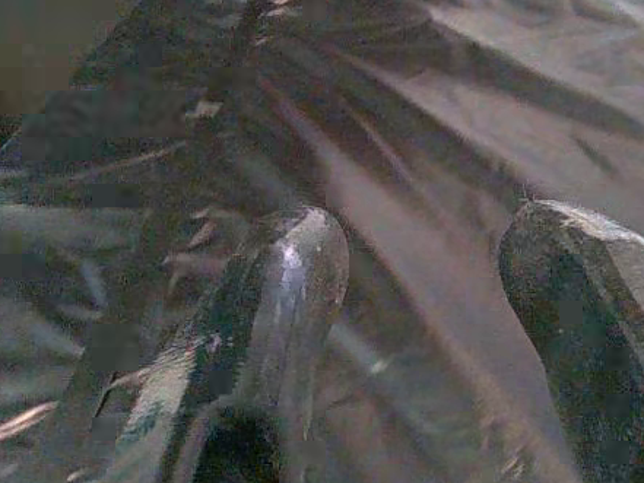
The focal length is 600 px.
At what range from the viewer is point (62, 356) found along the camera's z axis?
253mm

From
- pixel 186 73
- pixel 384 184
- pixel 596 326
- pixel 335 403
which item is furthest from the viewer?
pixel 186 73

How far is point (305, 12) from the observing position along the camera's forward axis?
18.86 inches

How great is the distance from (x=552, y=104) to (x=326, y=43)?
0.571 ft

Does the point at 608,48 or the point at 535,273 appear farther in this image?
the point at 608,48

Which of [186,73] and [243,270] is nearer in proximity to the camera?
[243,270]

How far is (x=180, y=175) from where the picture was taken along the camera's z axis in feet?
1.099

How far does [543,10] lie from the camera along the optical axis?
469 mm

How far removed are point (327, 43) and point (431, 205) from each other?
0.195m

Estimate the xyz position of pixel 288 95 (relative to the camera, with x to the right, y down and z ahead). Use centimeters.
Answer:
(-2.1, -9.7, 39.1)

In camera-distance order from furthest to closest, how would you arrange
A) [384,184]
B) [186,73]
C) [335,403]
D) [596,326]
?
[186,73] > [384,184] > [335,403] > [596,326]

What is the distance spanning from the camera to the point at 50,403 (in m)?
0.238

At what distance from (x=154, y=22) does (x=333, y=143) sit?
224 mm

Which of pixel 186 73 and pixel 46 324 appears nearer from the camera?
pixel 46 324

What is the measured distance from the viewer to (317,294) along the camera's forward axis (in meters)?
0.086

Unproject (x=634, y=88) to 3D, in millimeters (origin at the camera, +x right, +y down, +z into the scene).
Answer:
(215, -105, 382)

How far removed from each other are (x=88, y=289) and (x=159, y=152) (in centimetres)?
10.5

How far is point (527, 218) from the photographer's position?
3.53 inches

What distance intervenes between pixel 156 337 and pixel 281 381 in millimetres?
201

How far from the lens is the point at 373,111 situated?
37.3 cm

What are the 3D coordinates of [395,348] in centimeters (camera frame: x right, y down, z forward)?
(3.0, 4.3, 24.4)

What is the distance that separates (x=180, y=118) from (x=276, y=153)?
75mm

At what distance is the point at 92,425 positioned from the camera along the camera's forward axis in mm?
230
